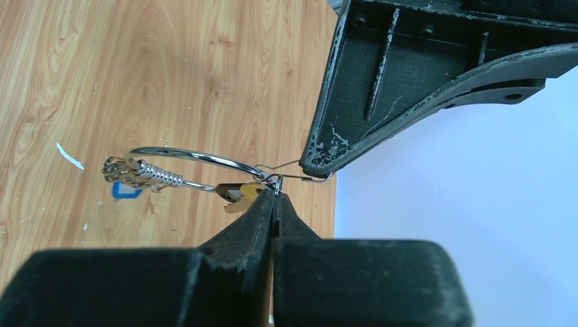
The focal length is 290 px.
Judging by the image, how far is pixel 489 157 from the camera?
61.1 centimetres

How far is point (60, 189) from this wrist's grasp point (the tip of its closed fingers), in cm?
24.9

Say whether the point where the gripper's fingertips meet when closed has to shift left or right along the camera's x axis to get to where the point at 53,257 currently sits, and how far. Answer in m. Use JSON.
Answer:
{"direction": "left", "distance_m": 0.021}

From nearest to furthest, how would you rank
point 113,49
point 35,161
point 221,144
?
point 35,161 → point 113,49 → point 221,144

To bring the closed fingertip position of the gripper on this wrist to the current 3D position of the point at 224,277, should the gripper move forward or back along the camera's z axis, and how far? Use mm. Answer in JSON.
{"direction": "back", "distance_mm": 105}

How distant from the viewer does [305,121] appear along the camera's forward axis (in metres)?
0.664

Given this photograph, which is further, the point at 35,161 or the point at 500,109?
the point at 500,109

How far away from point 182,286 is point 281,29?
2.114ft

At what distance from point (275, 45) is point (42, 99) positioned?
1.363 feet

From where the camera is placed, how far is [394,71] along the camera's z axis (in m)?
0.133

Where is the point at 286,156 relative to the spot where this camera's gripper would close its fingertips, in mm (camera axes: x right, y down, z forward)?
(7, -29, 445)

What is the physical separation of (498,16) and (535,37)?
0.056 feet

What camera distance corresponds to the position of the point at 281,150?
0.581m

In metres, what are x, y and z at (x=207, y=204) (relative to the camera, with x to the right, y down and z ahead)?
(-0.114, 0.062, 0.423)

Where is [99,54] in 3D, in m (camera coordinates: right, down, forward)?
(-0.204, -0.117, 0.315)

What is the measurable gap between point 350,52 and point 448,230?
24.22 inches

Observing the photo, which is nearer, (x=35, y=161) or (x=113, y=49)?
(x=35, y=161)

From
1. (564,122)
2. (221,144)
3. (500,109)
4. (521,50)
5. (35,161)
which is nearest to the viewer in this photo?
(521,50)

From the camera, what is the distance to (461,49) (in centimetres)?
13.0

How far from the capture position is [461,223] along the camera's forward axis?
2.013 ft

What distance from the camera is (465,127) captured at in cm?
64.8

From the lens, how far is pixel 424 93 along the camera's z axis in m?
0.129

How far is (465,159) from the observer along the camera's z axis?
63.4 centimetres

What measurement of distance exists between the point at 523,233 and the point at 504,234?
0.102 feet

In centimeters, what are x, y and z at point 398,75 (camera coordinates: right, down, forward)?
(5.1, -3.9, 13.2)

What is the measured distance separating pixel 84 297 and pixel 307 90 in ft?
2.212

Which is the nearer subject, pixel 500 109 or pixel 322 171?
pixel 322 171
